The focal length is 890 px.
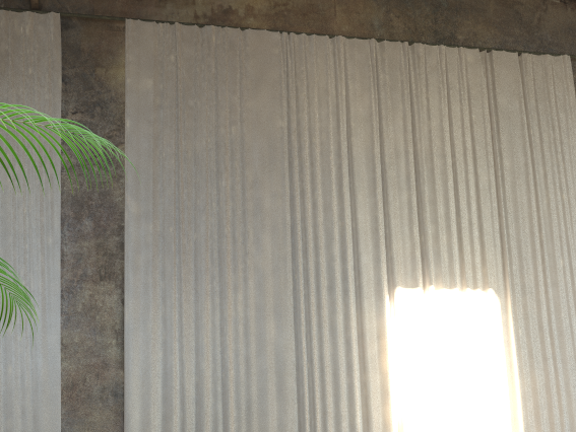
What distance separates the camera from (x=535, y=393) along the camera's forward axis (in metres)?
14.0

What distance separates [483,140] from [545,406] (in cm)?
452

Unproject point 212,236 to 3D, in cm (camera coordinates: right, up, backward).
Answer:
(-114, -32, -1364)

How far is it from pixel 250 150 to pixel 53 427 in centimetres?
520

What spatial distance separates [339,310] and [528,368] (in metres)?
3.24

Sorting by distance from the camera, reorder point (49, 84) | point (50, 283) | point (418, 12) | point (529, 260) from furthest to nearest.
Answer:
point (418, 12) > point (529, 260) > point (49, 84) > point (50, 283)

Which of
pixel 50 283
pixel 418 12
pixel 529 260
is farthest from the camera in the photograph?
pixel 418 12

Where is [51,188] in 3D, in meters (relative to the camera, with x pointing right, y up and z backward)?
(-3.47, 0.40, -13.27)

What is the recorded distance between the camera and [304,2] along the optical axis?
1551cm

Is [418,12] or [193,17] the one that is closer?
[193,17]

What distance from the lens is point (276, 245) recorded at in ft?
45.2

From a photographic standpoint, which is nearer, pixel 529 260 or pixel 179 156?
pixel 179 156

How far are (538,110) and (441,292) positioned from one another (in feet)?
12.5

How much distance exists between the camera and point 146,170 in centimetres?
1370

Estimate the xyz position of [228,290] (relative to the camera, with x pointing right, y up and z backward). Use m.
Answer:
(-0.90, -1.11, -13.32)

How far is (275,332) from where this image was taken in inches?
525

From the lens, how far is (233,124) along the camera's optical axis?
46.9 ft

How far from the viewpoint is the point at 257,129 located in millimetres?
14368

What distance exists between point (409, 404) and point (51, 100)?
7.09 metres

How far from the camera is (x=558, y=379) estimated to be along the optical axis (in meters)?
14.1

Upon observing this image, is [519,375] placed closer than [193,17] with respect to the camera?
Yes

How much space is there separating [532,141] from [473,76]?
148 centimetres

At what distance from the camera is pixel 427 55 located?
1554 centimetres
